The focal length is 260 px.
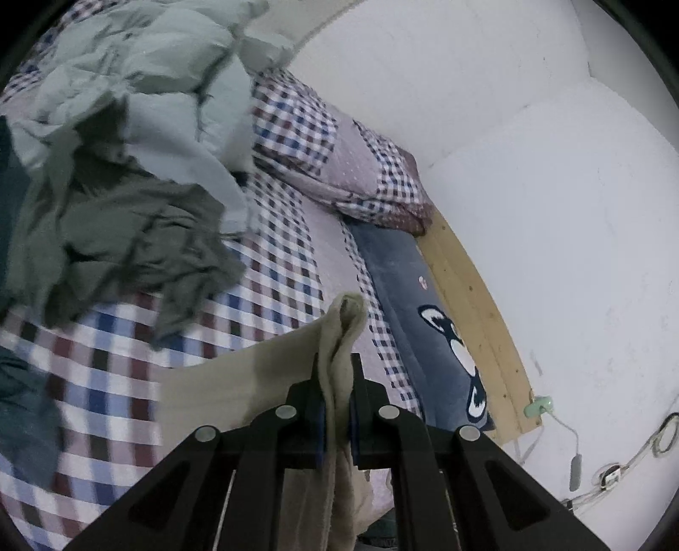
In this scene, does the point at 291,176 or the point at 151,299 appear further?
the point at 291,176

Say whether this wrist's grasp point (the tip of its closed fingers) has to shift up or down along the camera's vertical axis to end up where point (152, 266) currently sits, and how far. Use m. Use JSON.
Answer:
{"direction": "up", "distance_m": 0.067}

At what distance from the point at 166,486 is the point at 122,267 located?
0.884ft

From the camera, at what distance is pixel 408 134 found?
47.10 inches

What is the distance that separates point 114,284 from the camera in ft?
0.71

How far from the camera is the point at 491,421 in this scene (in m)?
0.80

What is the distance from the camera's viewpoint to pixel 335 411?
3.45 inches

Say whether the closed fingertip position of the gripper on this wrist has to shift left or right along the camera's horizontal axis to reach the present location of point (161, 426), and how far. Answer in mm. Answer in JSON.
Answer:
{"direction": "left", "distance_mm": 183}

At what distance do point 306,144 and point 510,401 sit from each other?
1.18 metres

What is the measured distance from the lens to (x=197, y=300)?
0.32 metres

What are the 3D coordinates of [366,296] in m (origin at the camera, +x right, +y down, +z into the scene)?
(0.107, 0.011, 0.885)

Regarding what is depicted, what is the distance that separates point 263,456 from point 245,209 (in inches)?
17.99

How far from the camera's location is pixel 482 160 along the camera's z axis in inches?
47.17

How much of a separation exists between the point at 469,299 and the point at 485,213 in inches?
19.08

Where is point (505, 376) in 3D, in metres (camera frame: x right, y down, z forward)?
(0.691, 0.335, 0.850)

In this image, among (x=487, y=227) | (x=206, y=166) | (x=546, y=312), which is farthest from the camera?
(x=487, y=227)

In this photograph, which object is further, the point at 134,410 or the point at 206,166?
the point at 206,166

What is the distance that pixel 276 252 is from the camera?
1.888ft

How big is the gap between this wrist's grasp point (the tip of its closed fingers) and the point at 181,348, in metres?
0.25

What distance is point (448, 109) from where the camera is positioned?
1076mm

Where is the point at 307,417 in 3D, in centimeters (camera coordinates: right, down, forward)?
(-0.9, 4.0, 7.8)

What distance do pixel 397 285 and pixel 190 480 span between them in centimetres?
95.5

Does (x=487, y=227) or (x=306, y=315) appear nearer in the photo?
(x=306, y=315)

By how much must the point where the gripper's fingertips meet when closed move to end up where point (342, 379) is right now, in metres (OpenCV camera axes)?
(0.003, -0.002, -0.036)

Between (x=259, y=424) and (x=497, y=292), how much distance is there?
1.22m

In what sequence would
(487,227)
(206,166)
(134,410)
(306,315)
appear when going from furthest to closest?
(487,227), (306,315), (206,166), (134,410)

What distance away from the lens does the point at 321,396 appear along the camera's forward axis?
0.09 meters
